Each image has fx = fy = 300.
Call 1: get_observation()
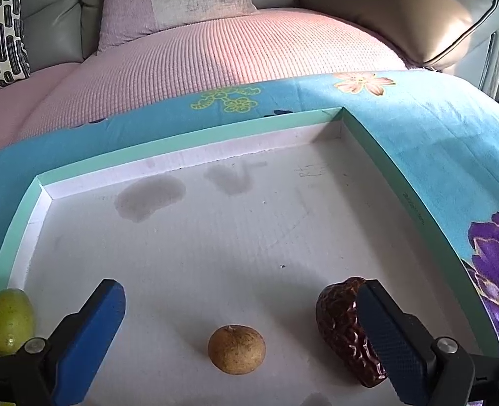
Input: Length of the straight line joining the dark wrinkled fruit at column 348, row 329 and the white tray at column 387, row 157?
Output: Around 0.127 meters
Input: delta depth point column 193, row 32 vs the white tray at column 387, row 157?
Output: Around 0.343 meters
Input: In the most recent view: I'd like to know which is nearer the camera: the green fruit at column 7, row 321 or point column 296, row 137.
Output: The green fruit at column 7, row 321
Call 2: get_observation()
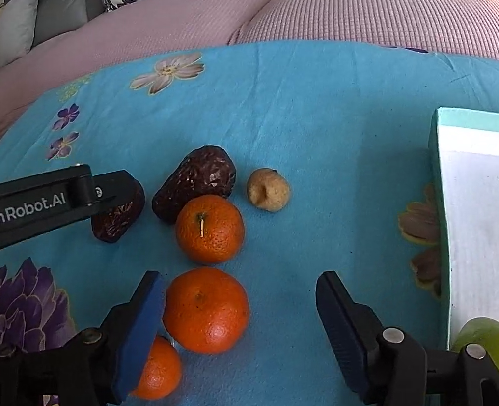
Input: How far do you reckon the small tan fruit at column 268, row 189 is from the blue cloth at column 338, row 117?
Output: Around 0.086 meters
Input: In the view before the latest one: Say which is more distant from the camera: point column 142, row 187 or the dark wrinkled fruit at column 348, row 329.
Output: Point column 142, row 187
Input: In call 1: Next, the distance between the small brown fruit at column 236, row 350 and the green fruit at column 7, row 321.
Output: Around 0.141 meters
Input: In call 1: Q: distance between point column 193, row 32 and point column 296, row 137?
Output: Around 0.435 meters
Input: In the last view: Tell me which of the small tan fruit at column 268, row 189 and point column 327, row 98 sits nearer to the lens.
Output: The small tan fruit at column 268, row 189
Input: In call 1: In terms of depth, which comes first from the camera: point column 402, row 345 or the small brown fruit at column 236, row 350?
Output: Point column 402, row 345
